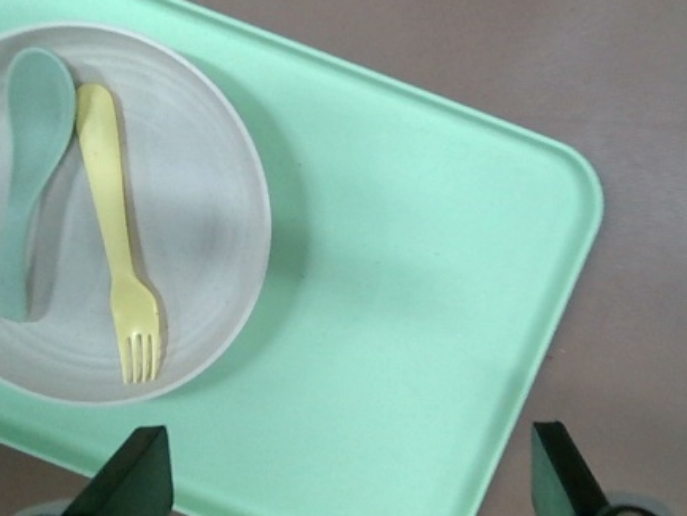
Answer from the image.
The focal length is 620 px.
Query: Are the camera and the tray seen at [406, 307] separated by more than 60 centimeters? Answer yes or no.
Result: no
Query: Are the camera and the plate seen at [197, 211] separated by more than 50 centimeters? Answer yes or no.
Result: no
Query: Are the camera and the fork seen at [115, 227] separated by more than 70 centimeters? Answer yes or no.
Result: no
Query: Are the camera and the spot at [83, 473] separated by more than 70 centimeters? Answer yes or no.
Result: no
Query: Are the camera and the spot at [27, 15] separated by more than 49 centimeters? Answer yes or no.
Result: no
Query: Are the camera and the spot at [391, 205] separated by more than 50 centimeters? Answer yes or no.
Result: no
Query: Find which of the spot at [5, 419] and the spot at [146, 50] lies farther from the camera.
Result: the spot at [5, 419]
